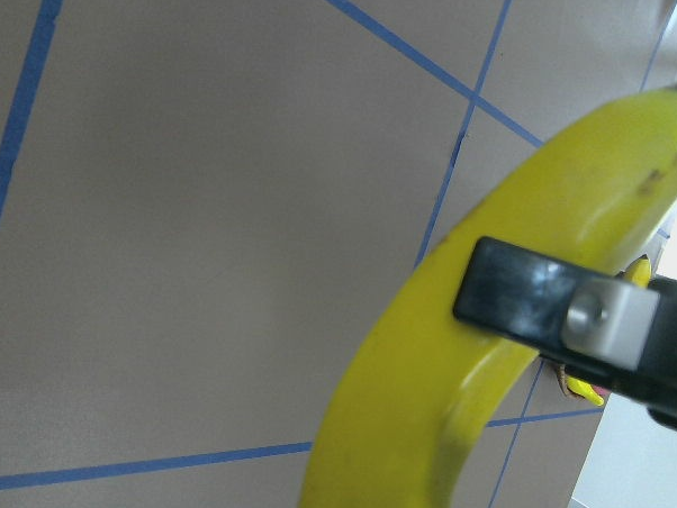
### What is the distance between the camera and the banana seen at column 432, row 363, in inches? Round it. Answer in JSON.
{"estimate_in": 5}

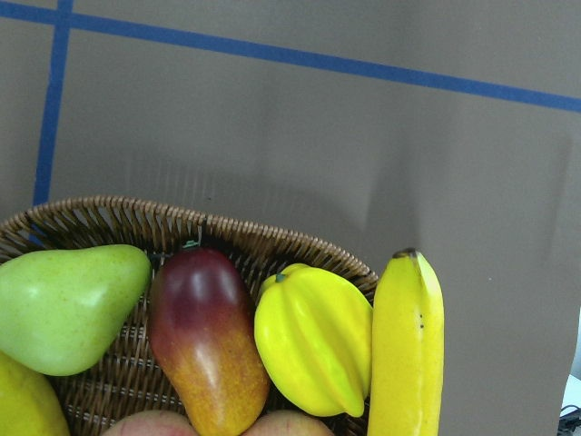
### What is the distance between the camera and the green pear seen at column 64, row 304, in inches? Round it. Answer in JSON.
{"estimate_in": 9}

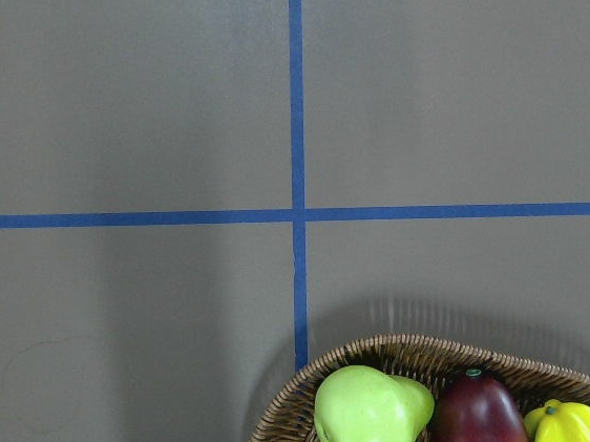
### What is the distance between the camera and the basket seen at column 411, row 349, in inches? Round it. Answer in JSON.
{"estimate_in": 14}

